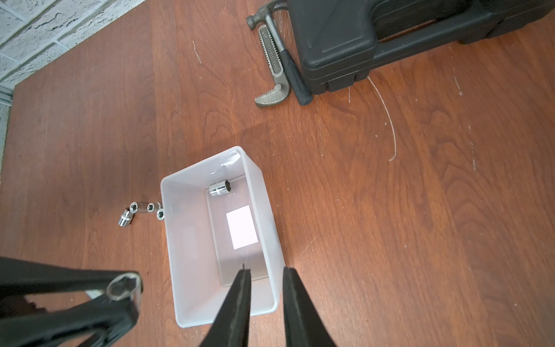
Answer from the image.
The segment joining the surface at (422, 207) and the surface at (165, 144) has a length of 36.7cm.
The surface at (449, 315) has a depth from the camera of 18.5cm.
Relative to the camera, the surface at (465, 200) sits at a depth of 19.6cm.
In the real scene, the surface at (465, 200) and the surface at (449, 315) are separated by 10.5cm, point to point.
